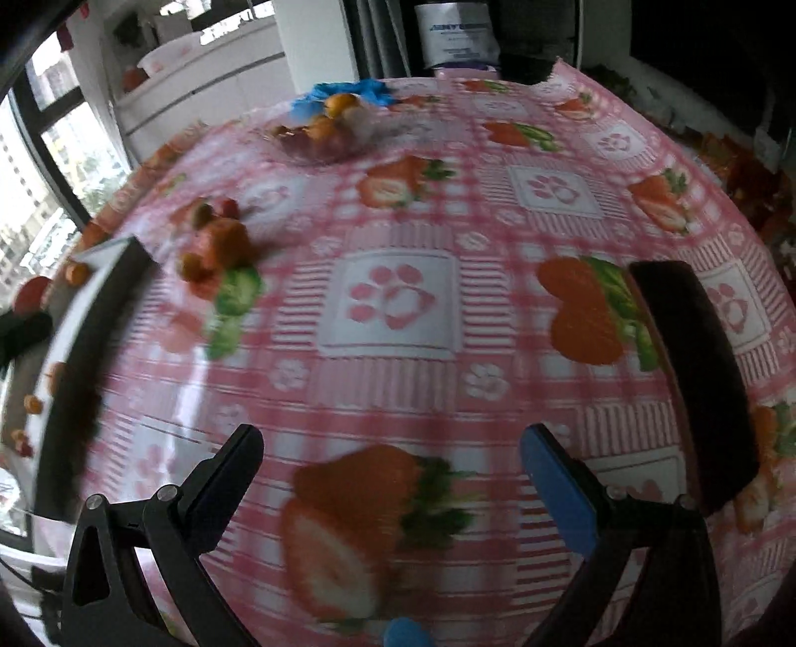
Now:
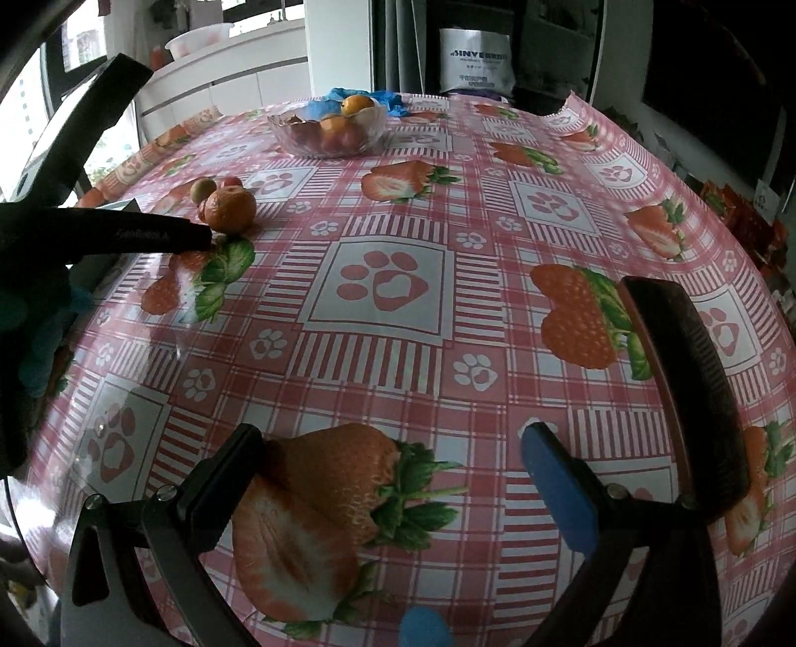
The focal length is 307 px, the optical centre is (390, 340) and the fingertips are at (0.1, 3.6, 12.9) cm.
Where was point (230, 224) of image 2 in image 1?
[227, 259]
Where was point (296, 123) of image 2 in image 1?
[282, 135]
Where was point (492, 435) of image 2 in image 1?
[505, 442]
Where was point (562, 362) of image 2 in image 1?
[570, 361]
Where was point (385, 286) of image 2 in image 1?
[393, 304]
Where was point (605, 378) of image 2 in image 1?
[612, 373]
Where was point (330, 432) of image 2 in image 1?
[356, 454]
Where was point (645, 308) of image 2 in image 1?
[651, 295]
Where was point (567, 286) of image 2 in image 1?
[573, 280]
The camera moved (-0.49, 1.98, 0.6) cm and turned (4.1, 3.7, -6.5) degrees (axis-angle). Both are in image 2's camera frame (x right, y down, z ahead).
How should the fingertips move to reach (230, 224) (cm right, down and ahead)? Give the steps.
In image 1: (227, 259)
Lens distortion: too large to triangulate
Depth by eye ≈ 17.9 cm
Right of the camera ≈ -11.0 cm
Down from the camera ≈ -8.0 cm
From the fingertips = (right, down, depth) − fingertips = (-11.0, -8.0, 17.9) − (0.1, 3.6, 12.9) = (-11.1, -11.6, 5.0) cm
If I closed now, would that point be between the fingertips? no
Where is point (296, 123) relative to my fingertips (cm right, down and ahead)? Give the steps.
In image 1: (282, 135)
Lens distortion: too large to triangulate
Depth by eye ≈ 22.0 cm
Right of the camera ≈ -8.6 cm
Down from the camera ≈ -19.9 cm
From the fingertips = (right, down, depth) − fingertips = (-8.6, -19.9, 22.0) − (0.1, 3.6, 12.9) = (-8.7, -23.5, 9.1) cm
If I closed now, would that point be between the fingertips? no
